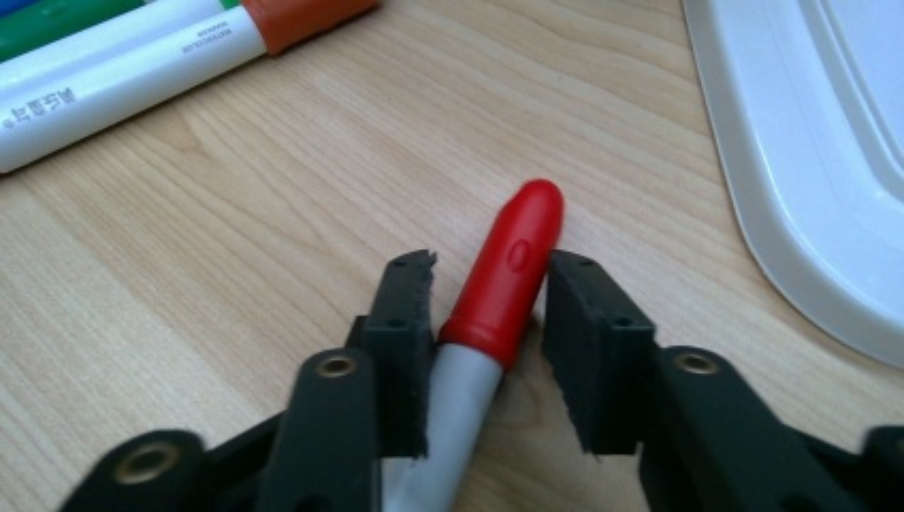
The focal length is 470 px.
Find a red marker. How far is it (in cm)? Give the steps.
Pixel: (480, 331)
Edge pixels: (439, 333), (512, 364)
Span in the image = √((512 - 439)² + (364 - 333)²) = 79 px
Physical span ≈ 1.5 cm
Depth = focal length × physical span / span in the image = 470 × 1.5 / 79 = 8.9 cm
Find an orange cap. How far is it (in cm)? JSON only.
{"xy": [293, 26], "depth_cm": 14.3}
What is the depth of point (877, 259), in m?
0.107
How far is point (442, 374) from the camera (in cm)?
8.2
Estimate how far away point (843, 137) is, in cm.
12.9
